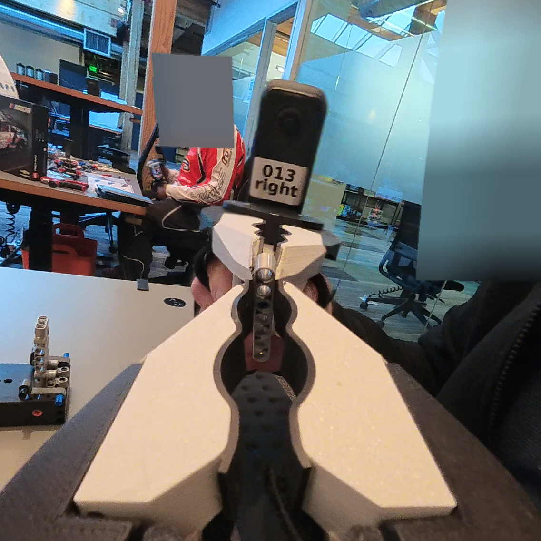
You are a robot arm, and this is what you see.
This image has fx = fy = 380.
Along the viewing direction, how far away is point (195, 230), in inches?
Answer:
approx. 75.6 in
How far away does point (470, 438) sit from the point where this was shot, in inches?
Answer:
approx. 2.8 in
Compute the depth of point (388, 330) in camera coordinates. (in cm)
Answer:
approx. 294.8 cm
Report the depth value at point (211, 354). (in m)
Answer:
approx. 0.095 m
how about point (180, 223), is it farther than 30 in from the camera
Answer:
yes
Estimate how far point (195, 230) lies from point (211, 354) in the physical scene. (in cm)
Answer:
approx. 186.9 cm
